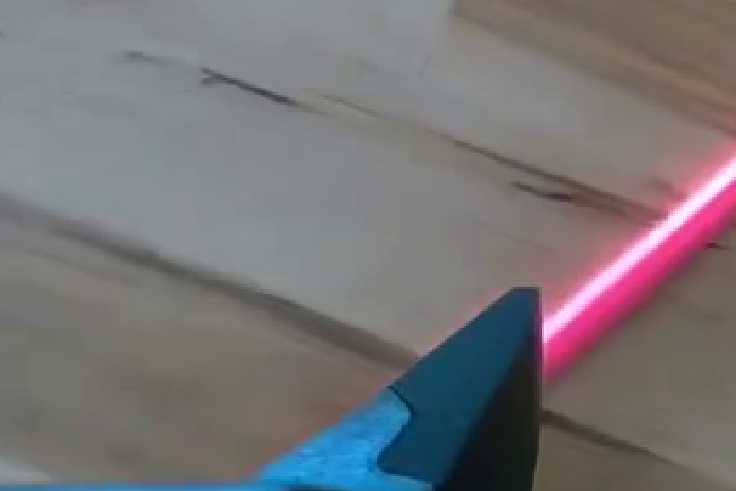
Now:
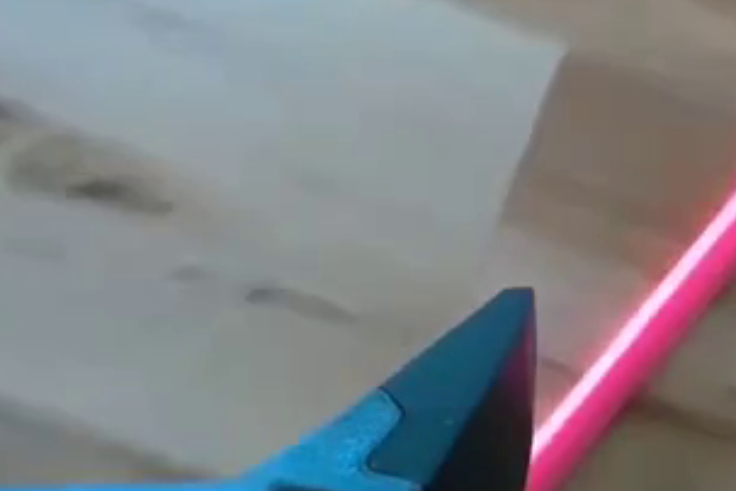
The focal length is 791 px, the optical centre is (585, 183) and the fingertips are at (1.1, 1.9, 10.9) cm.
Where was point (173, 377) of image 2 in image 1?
[117, 158]
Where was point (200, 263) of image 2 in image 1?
[143, 49]
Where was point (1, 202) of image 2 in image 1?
out of view
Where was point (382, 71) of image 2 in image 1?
out of view
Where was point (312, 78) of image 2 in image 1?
out of view
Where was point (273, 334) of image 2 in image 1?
[217, 118]
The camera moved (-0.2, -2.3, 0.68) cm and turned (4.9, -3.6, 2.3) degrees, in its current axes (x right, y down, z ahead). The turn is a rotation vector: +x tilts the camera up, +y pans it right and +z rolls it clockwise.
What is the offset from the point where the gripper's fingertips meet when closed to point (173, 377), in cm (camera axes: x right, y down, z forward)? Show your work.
Match in image 1: (117, 158)
Lens distortion: small
Corrected for the turn = (117, 158) rotated by (-4.9, 3.6, -2.3) degrees = (182, 243)
Parallax in y = 243 - 377 = -134 px
Pixels from centre = 243 - 183 = 60 px
Depth = (focal length × move down - pixels from centre × move ahead) / parallax = (791 × (-2.3) - 60 × 0.68) / (-134) = (-1819.3 - 40.8) / (-134) = -1860.1 / (-134) = 13.9 cm
Right of the camera = (x - centre x) × depth / focal length = (173 - 585) × 13.9 / 791 = -7.2 cm
Down from the camera = (y - centre y) × depth / focal length = (377 - 183) × 13.9 / 791 = 3.4 cm
From the fingertips = (right, down, depth) - fingertips = (-7.2, 3.4, 13.9) - (1.1, 1.9, 10.9) = (-8.3, 1.5, 3.0) cm
Between the fingers? no
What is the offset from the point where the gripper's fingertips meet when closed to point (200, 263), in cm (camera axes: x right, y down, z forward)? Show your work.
Match in image 1: (143, 49)
Lens distortion: small
Corrected for the turn = (143, 49) rotated by (-4.9, 3.6, -2.3) degrees = (206, 137)
Parallax in y = 137 - 263 = -126 px
Pixels from centre = 137 - 183 = -46 px
Depth = (focal length × move down - pixels from centre × move ahead) / parallax = (791 × (-2.3) - (-46) × 0.68) / (-126) = (-1819.3 - (-31.28)) / (-126) = -1788.02 / (-126) = 14.2 cm
Right of the camera = (x - centre x) × depth / focal length = (200 - 585) × 14.2 / 791 = -6.9 cm
Down from the camera = (y - centre y) × depth / focal length = (263 - 183) × 14.2 / 791 = 1.4 cm
From the fingertips = (right, down, depth) - fingertips = (-6.9, 1.4, 14.2) - (1.1, 1.9, 10.9) = (-8.0, -0.5, 3.3) cm
Between the fingers? no
